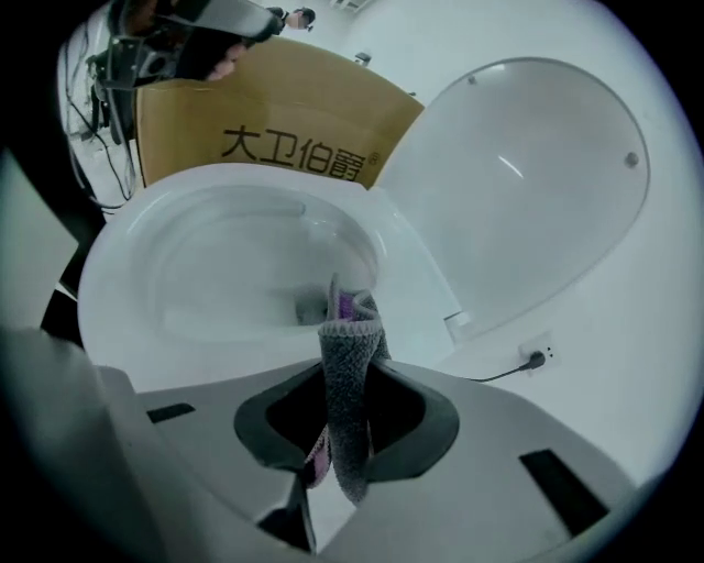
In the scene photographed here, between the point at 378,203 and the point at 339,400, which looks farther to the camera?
the point at 378,203

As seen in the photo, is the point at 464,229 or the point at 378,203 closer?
the point at 464,229

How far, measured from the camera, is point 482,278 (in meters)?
0.16

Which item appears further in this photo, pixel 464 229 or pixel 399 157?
pixel 399 157

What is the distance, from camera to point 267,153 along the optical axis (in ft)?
0.99

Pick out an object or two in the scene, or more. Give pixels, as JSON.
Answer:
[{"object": "lid", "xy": [538, 177]}, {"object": "grey-and-purple cloth", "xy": [345, 341]}]

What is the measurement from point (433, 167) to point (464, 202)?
87mm

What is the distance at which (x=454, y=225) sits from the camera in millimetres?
195

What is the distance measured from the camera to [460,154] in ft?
0.60

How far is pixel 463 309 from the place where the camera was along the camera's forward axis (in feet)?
0.58

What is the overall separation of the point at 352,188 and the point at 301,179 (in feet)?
0.33

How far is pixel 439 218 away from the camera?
21.5 cm

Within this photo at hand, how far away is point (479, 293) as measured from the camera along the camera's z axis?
163mm

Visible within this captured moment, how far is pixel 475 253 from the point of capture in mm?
170

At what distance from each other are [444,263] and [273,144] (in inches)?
16.51

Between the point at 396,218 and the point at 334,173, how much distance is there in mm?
241

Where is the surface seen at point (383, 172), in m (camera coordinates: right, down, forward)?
(0.069, -0.229, 0.313)

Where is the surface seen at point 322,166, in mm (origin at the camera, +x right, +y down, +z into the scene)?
(-71, -286, 368)
